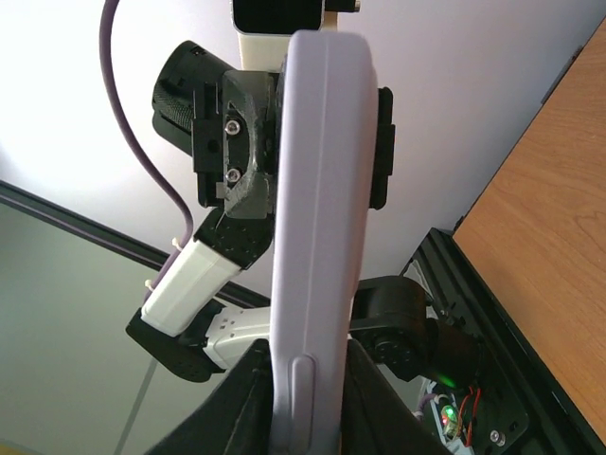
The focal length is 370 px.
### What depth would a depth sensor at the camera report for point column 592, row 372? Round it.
0.28m

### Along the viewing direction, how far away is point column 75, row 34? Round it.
0.57m

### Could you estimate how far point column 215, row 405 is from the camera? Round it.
0.06m

